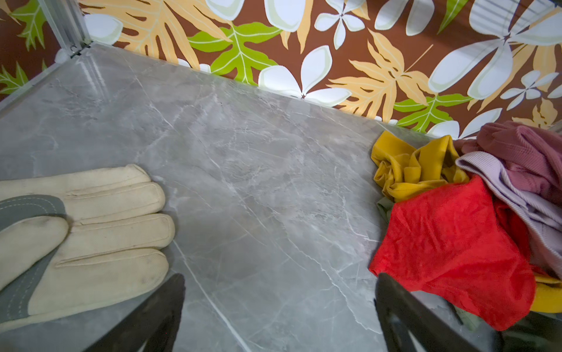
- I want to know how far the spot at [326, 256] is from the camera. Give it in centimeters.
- 26.2 cm.
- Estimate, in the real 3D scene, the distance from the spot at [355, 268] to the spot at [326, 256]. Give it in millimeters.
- 42 mm.
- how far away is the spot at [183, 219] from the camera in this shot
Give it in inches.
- 9.4 in.
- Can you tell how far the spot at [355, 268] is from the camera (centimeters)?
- 26.5 cm.
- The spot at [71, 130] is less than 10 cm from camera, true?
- No.
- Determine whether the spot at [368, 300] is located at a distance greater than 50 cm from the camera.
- No.
